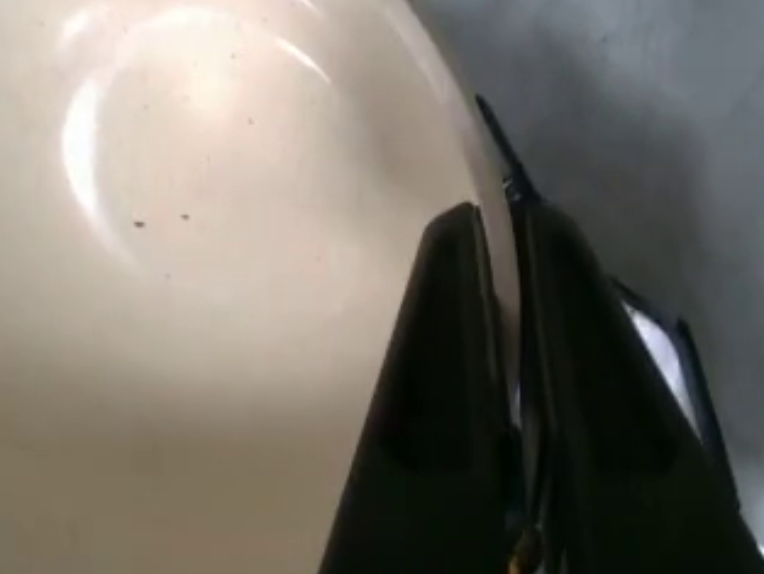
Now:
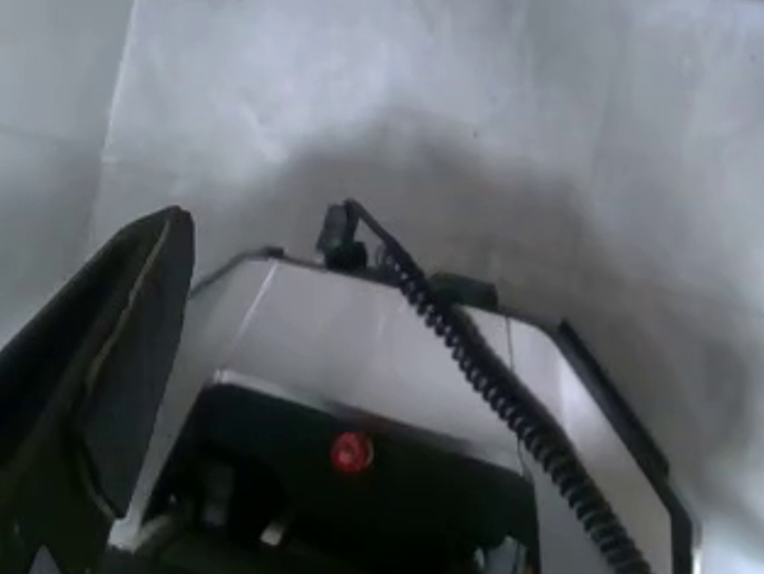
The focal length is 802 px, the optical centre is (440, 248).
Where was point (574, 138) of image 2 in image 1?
[717, 82]
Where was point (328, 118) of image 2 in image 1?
out of view
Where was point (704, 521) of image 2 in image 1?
hidden
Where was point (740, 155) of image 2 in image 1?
out of view
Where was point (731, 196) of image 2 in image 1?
out of view
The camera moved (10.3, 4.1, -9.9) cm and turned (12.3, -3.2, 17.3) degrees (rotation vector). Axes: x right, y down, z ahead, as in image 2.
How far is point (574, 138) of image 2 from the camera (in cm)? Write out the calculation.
Match in image 1: (717, 82)
Lens distortion: small
Corrected for the turn = (717, 82) rotated by (-12.3, 3.2, -17.3) degrees = (722, 172)
Disparity in x = 722 - 574 = 148 px
Pixels from centre = 722 - 440 = 282 px
Depth = (focal length * move right - pixels from centre * move ahead) / disparity = (802 * 10.3 - 282 * (-9.9)) / 148 = (8260.6 - (-2791.8)) / 148 = 11052.4 / 148 = 74.7 cm
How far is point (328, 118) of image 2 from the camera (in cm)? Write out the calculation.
Match in image 1: out of view, so can't triangulate
Estimated depth: about 82.6 cm
